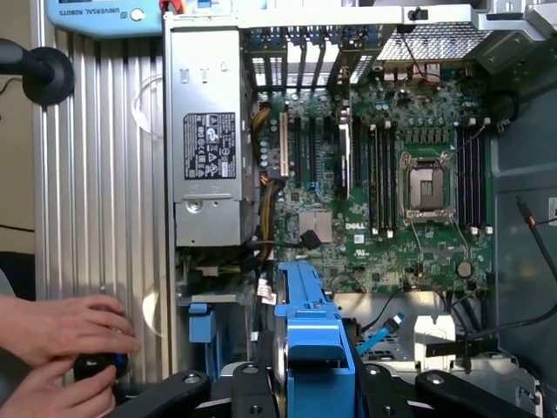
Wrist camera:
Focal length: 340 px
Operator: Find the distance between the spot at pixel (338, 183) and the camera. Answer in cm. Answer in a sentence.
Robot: The spot at pixel (338, 183) sits about 41.9 centimeters away.
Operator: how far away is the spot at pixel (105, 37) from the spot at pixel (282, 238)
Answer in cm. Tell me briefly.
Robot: approx 36.7 centimeters
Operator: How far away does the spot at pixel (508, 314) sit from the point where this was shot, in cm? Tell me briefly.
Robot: 44.7 centimeters.
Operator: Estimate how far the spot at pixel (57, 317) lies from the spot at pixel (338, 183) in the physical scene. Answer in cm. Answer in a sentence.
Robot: That's roughly 39.0 centimeters.
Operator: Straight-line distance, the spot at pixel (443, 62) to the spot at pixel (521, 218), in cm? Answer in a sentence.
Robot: It comes to 22.1 centimeters.
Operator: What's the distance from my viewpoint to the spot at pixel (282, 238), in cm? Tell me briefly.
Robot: Roughly 48.0 centimeters from the viewpoint.
